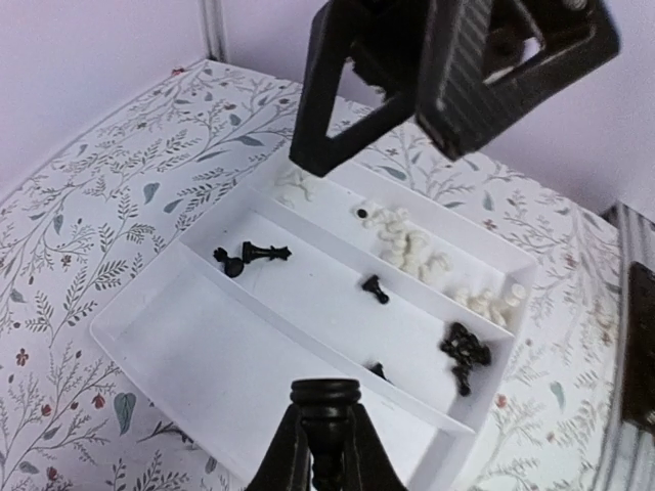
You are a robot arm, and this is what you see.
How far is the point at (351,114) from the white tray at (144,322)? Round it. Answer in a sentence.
That's roughly 14 inches.
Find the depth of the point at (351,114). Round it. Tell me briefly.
Roughly 17 inches.
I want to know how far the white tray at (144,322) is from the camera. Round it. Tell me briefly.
Close to 10 inches.
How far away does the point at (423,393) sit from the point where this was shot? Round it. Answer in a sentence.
That's 9 inches.
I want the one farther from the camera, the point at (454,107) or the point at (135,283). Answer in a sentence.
It's the point at (135,283).
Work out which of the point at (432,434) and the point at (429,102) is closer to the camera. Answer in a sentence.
Pretty sure it's the point at (429,102).
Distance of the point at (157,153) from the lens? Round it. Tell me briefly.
Roughly 15 inches from the viewpoint.
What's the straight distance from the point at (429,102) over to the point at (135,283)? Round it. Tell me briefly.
roughly 10 inches
